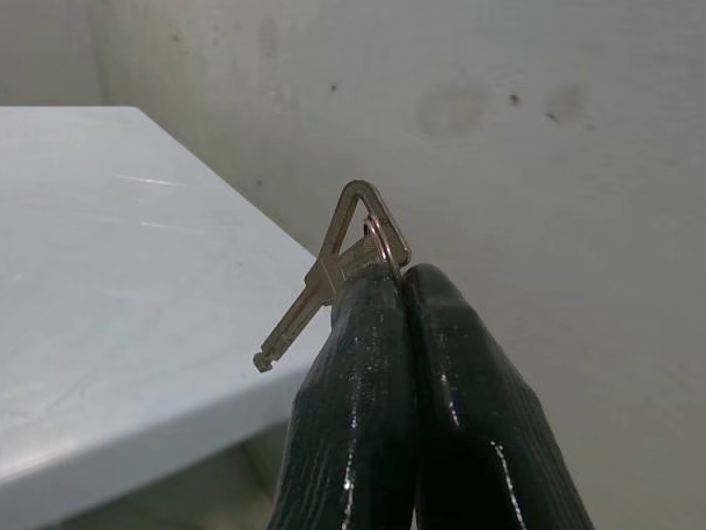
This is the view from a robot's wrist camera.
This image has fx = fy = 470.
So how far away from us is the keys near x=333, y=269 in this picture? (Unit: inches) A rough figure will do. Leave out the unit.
4
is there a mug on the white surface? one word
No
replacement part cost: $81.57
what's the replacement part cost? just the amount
$81.57
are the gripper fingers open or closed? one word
Closed
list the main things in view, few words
key on a ring, black gripper fingers, white tabletop, wall
